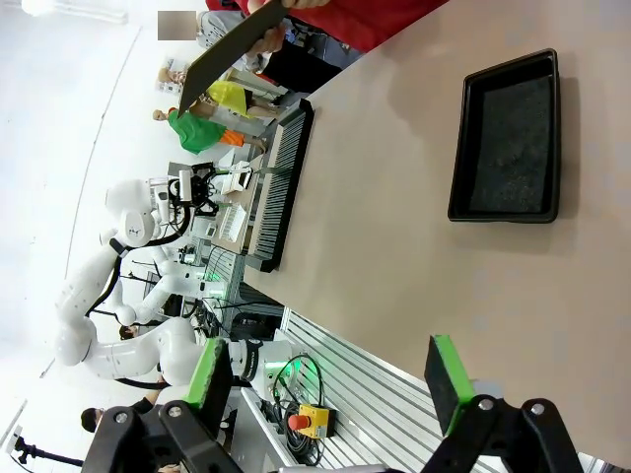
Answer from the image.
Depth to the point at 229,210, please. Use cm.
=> The camera is 230.9 centimetres from the point at 229,210.
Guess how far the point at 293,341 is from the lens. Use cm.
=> About 107.7 centimetres.
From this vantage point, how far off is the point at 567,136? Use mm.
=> It's roughly 285 millimetres from the lens.
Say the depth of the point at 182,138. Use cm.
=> Around 461.4 centimetres.
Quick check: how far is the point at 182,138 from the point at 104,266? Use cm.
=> It comes to 421.0 centimetres.
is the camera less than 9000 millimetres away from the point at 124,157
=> Yes.
